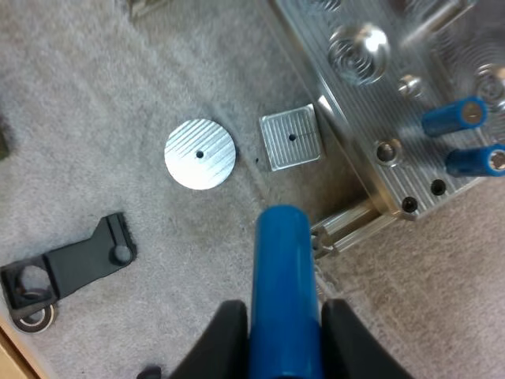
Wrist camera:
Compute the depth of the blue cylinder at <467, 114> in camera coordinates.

Estimated at 270 millimetres.

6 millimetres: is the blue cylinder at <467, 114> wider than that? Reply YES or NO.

YES

